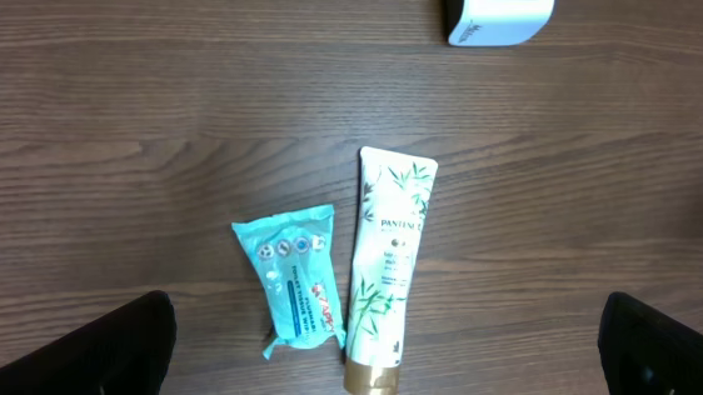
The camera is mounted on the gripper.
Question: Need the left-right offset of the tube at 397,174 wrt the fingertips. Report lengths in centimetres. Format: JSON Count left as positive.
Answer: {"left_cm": -1.4}

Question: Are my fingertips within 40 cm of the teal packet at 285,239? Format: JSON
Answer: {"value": true}

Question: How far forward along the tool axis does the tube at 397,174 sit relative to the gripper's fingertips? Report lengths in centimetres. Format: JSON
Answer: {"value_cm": 26.3}

